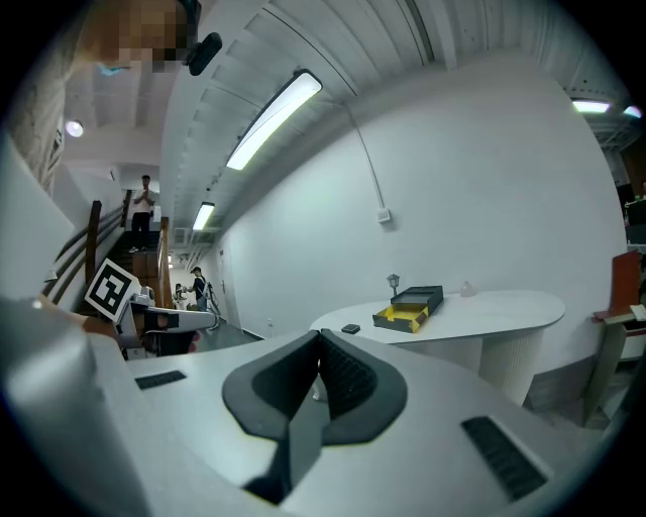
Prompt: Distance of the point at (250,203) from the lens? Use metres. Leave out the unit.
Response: 2.257

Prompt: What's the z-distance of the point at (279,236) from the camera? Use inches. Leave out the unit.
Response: 70.1

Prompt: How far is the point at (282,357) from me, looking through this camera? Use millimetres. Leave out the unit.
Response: 68

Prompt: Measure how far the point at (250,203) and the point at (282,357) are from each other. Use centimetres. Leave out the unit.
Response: 264.6

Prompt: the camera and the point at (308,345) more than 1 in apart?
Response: yes

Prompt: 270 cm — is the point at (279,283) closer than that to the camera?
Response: yes

